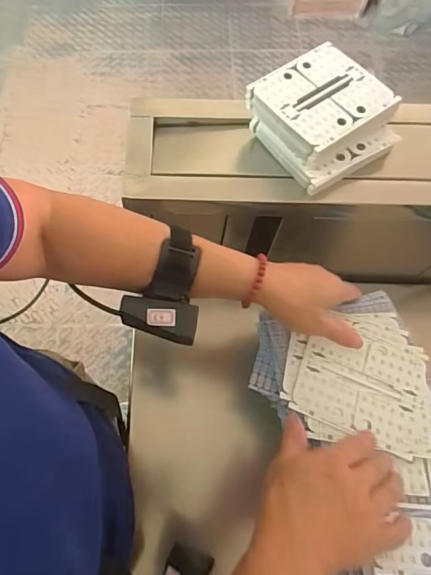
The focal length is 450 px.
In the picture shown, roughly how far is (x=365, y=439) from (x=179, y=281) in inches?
8.29

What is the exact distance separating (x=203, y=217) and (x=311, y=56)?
8.24 inches

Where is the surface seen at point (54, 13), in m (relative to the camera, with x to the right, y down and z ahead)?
(-0.770, -1.305, 1.923)

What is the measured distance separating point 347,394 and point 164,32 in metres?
1.955

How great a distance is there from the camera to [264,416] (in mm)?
698

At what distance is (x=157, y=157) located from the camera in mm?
523

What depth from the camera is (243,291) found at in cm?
40.5

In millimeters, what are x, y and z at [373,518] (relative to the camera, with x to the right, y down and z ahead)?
(116, 170, 374)

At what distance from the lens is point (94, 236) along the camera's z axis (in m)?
0.377

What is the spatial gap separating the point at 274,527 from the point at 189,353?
1.390 feet

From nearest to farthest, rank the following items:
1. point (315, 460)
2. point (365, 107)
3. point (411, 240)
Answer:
1. point (315, 460)
2. point (365, 107)
3. point (411, 240)

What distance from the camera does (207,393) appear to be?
730 millimetres

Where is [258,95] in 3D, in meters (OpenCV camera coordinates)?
(0.042, -0.201, 0.447)

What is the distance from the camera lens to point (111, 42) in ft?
6.086

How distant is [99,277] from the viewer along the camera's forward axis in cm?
40.0

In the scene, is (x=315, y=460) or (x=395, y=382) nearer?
(x=315, y=460)

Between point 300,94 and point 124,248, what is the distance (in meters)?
0.243

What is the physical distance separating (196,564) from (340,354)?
9.21 inches

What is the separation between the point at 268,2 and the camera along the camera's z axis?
79.43 inches

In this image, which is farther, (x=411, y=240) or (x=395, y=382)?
(x=411, y=240)

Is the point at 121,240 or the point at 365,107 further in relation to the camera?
the point at 365,107

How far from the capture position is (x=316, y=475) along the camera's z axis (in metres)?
0.367

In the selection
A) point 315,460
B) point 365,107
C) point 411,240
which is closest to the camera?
point 315,460
